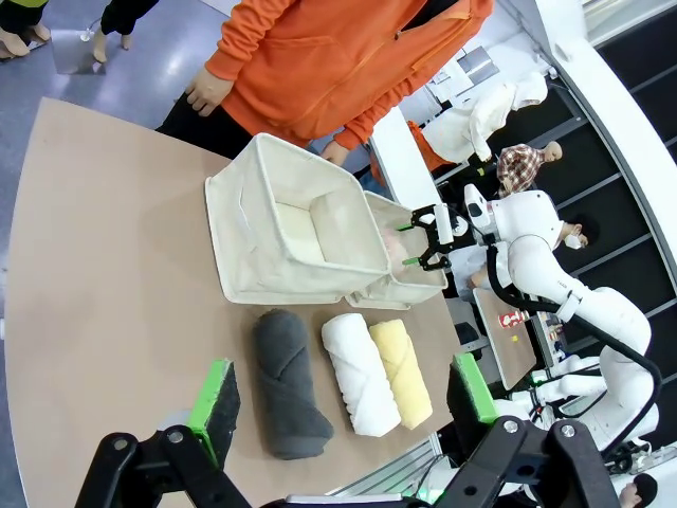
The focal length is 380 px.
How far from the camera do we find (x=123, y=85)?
1.69m

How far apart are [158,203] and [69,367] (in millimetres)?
272

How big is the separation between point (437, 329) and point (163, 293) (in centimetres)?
83.3

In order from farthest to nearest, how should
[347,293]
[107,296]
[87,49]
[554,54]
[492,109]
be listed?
[554,54] > [492,109] > [87,49] > [347,293] > [107,296]

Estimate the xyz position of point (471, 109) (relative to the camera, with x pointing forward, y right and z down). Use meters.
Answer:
(2.128, 0.817, -0.921)

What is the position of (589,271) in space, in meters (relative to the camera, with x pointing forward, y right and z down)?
(3.723, 2.876, 0.128)

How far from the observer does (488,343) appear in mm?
2273

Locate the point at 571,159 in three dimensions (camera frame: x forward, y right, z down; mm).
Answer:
(3899, 2808, -1210)

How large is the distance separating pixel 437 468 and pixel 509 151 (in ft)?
9.38

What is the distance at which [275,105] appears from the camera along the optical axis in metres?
0.76

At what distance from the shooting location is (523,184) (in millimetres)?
3129

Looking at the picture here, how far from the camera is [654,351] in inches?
121.81

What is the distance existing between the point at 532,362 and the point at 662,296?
7.390ft

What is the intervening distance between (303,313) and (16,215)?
47.6cm

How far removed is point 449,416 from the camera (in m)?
0.92

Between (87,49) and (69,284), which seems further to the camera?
(87,49)

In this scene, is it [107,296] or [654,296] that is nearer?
[107,296]

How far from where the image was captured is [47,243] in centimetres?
35.2

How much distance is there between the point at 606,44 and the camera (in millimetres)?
3272

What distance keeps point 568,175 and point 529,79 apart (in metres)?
2.37

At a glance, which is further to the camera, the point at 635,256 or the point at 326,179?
the point at 635,256

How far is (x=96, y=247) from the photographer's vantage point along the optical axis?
40.7cm

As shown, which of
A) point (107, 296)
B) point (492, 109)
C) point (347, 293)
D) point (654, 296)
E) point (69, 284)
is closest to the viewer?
point (69, 284)
